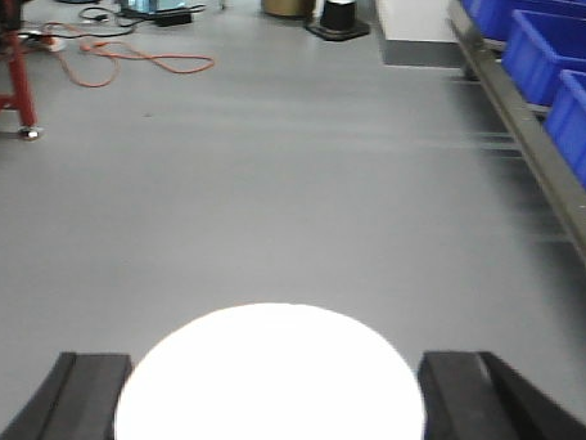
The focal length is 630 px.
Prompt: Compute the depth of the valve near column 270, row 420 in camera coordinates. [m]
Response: 0.12 m

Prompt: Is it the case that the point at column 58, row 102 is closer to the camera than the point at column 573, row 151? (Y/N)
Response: N

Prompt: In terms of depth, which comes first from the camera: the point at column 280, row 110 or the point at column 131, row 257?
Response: the point at column 131, row 257

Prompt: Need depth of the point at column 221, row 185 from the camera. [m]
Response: 2.06 m

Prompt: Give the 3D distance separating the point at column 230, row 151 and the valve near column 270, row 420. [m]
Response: 2.14 m

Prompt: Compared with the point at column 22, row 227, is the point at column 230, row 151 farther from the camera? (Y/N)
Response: Y

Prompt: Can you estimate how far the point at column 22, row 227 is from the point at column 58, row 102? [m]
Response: 0.75 m

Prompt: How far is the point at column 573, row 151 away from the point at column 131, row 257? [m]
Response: 1.18 m

